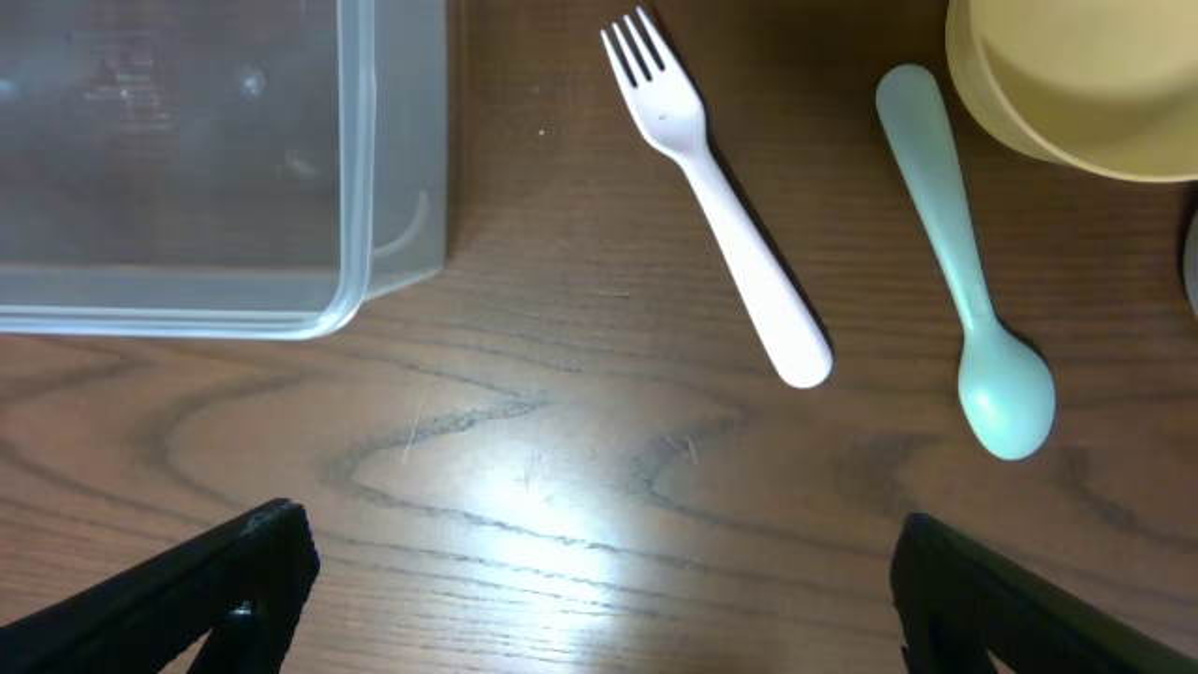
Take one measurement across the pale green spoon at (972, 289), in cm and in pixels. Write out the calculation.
Real size ≈ 15.9 cm
Opposite edges: (898, 66), (1028, 455)
Size in the image = √((1028 - 898)² + (455 - 66)²) = 410 px
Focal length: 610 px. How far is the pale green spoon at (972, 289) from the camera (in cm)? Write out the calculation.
Depth = focal length × real size / size in the image = 610 × 15.9 / 410 = 23.7 cm
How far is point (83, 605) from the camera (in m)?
0.060
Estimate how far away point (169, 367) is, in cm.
28.4
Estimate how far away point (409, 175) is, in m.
0.230
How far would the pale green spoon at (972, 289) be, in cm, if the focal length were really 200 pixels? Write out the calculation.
Depth = focal length × real size / size in the image = 200 × 15.9 / 410 = 7.8 cm
